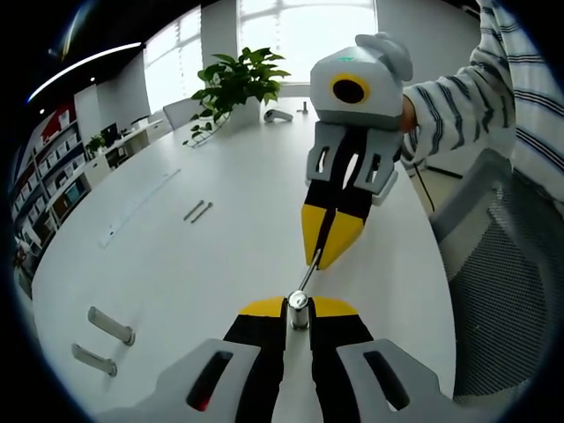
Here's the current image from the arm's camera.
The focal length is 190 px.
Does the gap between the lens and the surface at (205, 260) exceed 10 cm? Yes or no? Yes
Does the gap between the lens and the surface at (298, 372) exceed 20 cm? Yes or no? No
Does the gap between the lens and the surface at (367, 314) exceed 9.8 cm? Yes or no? Yes
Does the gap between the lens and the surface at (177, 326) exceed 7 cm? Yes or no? Yes
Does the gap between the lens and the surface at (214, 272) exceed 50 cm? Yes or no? No
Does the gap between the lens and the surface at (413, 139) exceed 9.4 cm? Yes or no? Yes
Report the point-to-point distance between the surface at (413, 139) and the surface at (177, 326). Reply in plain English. It comes to 34.2 cm.
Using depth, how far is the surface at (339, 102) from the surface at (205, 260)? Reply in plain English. Close to 22.6 cm.
